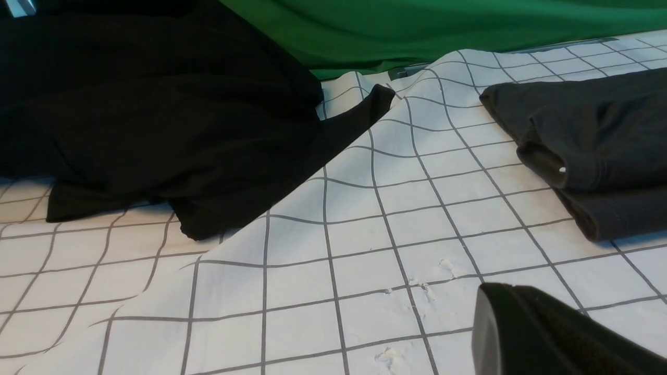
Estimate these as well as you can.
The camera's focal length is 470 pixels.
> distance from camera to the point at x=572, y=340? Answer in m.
0.090m
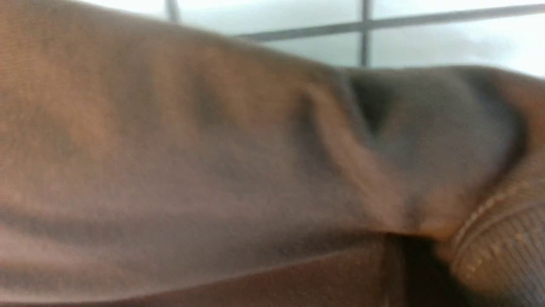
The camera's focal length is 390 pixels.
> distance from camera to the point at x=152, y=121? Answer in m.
0.110m
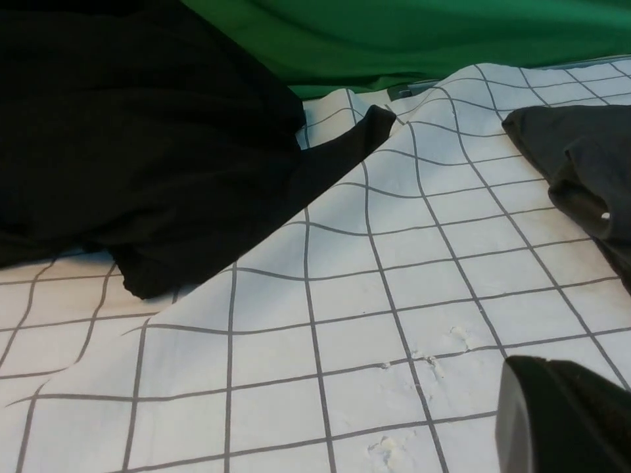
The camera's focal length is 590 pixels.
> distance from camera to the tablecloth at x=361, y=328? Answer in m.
0.330m
